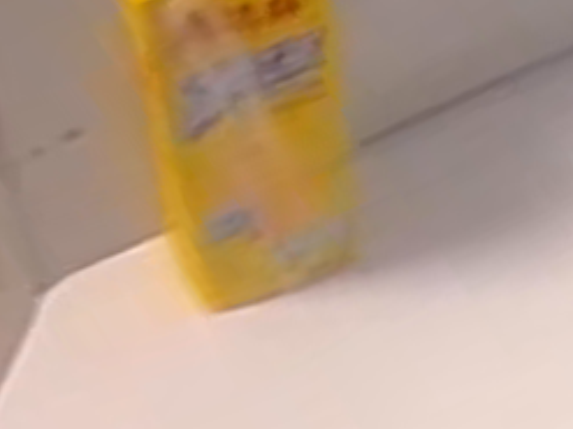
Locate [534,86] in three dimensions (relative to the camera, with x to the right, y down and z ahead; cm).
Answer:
(8.9, -4.6, 60.2)

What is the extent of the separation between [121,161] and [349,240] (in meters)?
0.588

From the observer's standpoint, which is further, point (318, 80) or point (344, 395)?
point (344, 395)

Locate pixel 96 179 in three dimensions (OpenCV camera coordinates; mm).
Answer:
(-124, -23, 1124)

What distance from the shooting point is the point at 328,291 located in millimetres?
549

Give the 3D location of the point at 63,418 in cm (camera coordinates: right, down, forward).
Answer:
(-7.3, 6.7, 56.2)

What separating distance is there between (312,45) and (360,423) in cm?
15.4

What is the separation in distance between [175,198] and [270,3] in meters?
0.078

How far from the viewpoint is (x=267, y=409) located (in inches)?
22.35

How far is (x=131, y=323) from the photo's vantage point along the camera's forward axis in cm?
54.6

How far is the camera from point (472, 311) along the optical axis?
558 mm

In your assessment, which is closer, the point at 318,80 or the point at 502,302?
the point at 318,80

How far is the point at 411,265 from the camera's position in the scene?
1.808 feet

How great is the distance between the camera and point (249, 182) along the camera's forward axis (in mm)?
510

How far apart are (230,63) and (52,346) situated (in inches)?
5.16

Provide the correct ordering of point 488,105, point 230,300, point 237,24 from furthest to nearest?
point 488,105 > point 230,300 > point 237,24

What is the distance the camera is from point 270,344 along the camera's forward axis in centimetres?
55.6

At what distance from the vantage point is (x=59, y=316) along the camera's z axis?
0.551 metres

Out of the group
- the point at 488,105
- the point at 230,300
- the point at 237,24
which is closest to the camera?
the point at 237,24

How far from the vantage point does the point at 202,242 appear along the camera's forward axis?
1.722 feet

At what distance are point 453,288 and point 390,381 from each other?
4.1 centimetres
